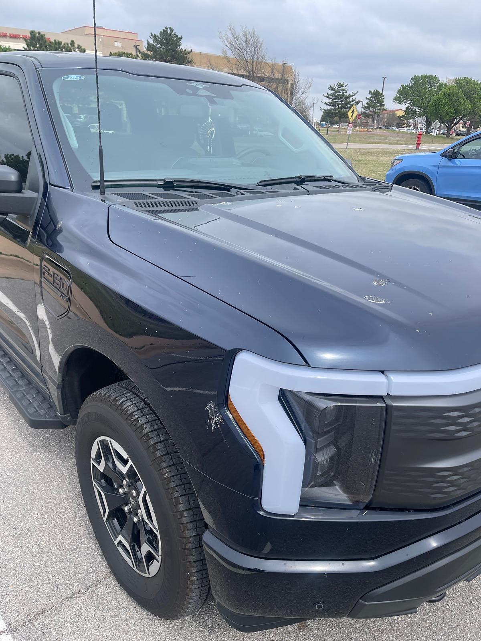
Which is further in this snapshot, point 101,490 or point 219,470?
point 101,490

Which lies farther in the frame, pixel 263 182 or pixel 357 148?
pixel 357 148

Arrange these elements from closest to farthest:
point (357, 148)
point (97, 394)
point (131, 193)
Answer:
1. point (97, 394)
2. point (131, 193)
3. point (357, 148)

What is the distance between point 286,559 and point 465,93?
86.3m

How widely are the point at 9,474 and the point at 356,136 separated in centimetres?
5214

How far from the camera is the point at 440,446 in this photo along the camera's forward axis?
128 centimetres

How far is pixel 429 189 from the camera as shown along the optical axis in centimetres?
980

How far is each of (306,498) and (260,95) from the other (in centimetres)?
275

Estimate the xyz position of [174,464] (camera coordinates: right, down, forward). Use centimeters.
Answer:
(-20, 43, 158)

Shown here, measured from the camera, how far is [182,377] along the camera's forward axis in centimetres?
146

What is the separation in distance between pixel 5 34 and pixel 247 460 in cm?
7675

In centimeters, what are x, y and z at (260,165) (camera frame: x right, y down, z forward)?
(11, -84, 287)

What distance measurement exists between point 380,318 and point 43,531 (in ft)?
6.10

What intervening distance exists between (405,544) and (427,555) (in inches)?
2.4

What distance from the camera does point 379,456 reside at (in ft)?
4.20

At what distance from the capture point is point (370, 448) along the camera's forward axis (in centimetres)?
128

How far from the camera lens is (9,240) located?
2.50m

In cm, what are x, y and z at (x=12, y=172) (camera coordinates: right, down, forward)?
(-95, -62, 221)

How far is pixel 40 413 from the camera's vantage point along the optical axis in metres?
2.46

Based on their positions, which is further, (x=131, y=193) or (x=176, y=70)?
(x=176, y=70)

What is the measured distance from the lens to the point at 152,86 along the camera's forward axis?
279 cm

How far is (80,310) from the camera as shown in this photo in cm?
189

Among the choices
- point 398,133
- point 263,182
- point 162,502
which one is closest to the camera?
point 162,502
